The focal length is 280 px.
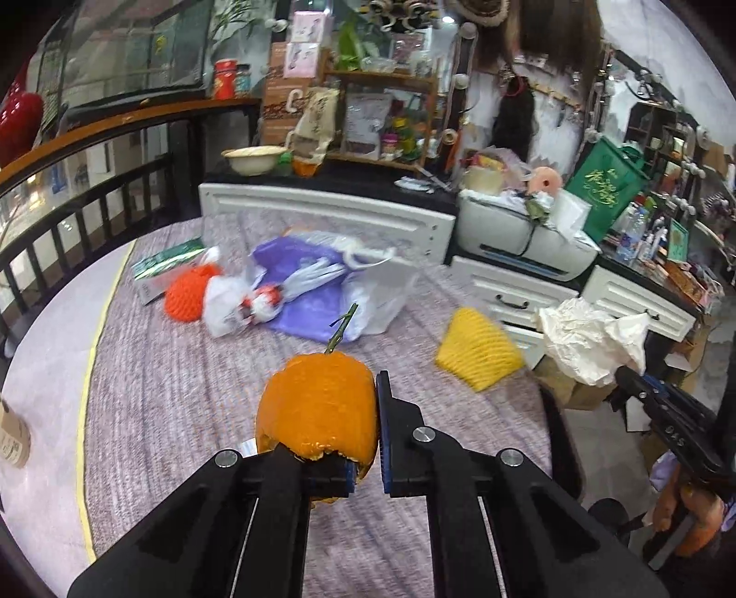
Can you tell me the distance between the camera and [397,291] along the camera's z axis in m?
0.297

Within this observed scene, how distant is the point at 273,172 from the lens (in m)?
0.728

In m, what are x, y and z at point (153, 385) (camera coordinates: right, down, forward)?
(-0.220, 0.078, 0.219)

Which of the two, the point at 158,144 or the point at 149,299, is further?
the point at 158,144

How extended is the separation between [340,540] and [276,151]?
85.3 centimetres

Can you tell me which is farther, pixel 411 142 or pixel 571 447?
pixel 411 142

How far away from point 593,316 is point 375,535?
25.5 cm

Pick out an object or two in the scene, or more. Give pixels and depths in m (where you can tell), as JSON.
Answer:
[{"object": "purple-grey tablecloth", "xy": [184, 414], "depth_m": 0.206}, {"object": "yellow foam net", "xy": [478, 349]}, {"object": "orange foam net", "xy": [188, 294]}, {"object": "green box", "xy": [161, 267], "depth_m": 0.299}]

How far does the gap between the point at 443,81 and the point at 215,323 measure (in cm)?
97.8

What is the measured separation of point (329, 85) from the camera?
2.210 ft

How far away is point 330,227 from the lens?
53.2 cm

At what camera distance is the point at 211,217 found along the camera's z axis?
535mm

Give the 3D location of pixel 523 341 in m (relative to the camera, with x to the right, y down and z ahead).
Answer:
(0.513, 0.107, 0.838)

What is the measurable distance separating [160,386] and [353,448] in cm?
25.7

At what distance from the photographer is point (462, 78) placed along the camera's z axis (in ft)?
2.170

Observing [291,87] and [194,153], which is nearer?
[291,87]

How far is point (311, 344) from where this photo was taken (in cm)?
30.0

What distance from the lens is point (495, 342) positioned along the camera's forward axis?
0.991 feet
